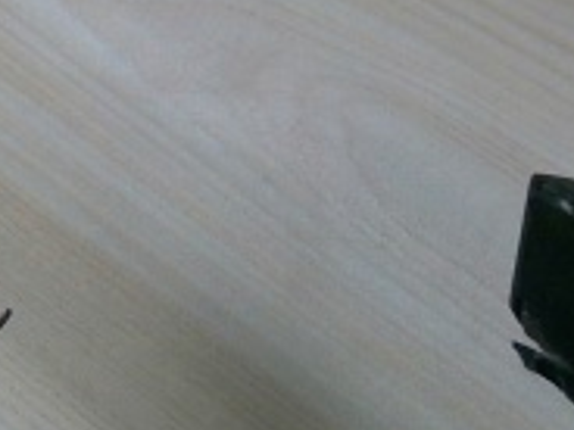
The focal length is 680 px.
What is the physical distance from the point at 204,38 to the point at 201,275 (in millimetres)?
66

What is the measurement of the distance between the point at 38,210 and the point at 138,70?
0.047m

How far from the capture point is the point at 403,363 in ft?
0.544

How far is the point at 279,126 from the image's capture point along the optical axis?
179mm

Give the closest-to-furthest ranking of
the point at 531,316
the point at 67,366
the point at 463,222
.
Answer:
the point at 531,316
the point at 67,366
the point at 463,222

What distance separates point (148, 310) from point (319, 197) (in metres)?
0.051

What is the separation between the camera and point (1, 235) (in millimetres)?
162

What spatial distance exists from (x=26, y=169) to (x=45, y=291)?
0.106 feet

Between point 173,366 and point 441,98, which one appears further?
point 441,98

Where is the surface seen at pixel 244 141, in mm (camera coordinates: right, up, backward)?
(-11, 19, -177)

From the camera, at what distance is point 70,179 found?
168mm

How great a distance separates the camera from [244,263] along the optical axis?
0.551 ft

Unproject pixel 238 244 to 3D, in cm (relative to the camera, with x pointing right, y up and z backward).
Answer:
(-1.2, -0.7, -16.9)

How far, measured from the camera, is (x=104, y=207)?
0.167m

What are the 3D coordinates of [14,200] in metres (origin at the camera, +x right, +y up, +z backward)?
(-0.069, 0.003, -0.165)

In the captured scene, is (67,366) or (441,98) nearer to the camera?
(67,366)

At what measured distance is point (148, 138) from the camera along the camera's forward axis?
0.571 feet

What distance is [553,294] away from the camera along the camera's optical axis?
0.093m

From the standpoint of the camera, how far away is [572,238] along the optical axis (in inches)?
3.49

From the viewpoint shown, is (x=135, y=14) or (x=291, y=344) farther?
(x=135, y=14)

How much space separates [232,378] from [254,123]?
0.065 m

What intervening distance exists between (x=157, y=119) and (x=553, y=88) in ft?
0.349

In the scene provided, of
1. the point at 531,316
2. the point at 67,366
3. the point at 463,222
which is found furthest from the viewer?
the point at 463,222
